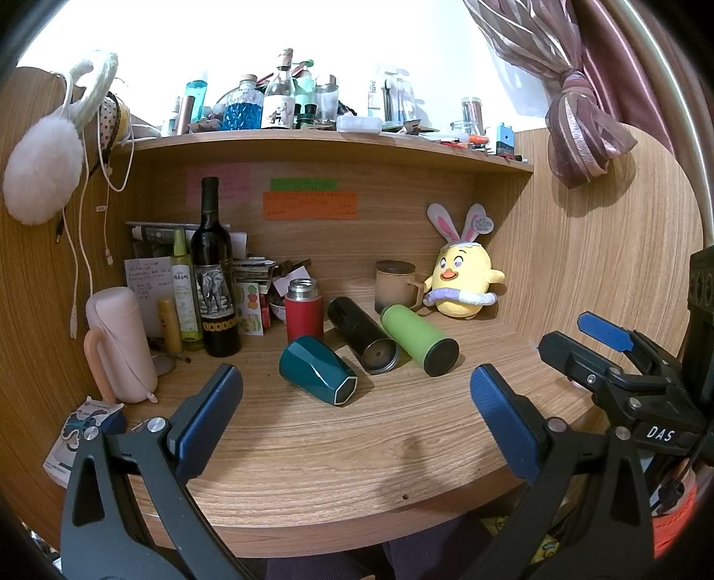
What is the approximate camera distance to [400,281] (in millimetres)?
580

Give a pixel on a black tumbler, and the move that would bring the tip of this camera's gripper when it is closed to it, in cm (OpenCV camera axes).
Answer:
(364, 335), offset (1.2, 3.5, 28.3)

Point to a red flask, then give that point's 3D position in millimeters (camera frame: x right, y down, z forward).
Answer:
(305, 309), at (-77, 30, 406)

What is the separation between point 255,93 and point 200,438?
0.453 m

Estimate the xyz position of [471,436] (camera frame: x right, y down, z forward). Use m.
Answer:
(0.138, 0.176, 0.274)

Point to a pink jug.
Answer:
[118,343]

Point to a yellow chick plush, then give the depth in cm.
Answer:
(462,280), 56.4 cm

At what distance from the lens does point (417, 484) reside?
21.6 centimetres

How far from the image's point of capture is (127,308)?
253mm

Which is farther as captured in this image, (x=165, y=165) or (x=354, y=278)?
(x=354, y=278)

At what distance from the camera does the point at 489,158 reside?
412mm

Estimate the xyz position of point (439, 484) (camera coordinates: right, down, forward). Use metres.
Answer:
(0.082, 0.193, 0.213)

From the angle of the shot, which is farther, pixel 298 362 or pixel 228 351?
pixel 228 351

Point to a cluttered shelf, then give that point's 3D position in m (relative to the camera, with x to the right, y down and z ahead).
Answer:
(330,142), at (-0.038, -0.215, 0.360)

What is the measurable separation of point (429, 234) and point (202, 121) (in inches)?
22.14

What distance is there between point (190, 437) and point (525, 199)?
0.633 m

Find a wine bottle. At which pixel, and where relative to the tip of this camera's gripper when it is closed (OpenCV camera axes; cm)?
[214,277], offset (-21.7, -5.4, 24.8)

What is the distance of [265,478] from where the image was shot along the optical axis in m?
0.214

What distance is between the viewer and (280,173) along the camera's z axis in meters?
0.537

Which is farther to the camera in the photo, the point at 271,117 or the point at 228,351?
the point at 228,351

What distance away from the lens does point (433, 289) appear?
640 millimetres

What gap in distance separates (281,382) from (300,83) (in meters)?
0.540

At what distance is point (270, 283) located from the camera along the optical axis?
52.3 cm
